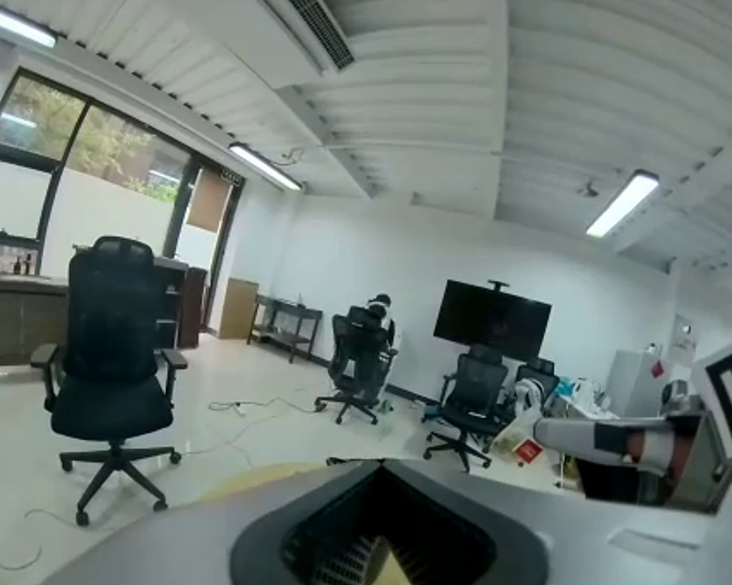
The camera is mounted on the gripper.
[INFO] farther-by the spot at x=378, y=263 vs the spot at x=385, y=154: 0.8 m
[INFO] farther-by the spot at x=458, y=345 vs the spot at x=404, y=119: 0.9 m
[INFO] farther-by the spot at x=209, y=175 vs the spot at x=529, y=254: 0.6 m
